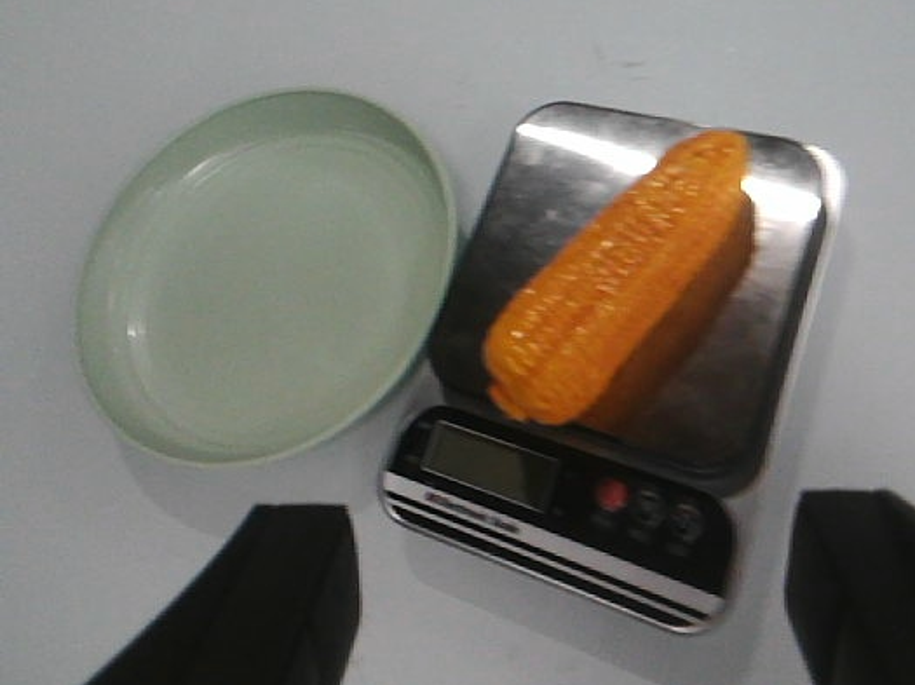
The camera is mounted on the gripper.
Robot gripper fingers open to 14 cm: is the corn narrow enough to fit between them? Yep.
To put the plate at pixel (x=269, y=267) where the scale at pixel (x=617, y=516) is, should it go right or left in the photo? Right.
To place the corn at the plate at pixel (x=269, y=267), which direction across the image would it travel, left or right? Left.
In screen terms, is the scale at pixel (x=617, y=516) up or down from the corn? Down.
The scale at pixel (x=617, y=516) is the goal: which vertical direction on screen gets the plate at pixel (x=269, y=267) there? Down.
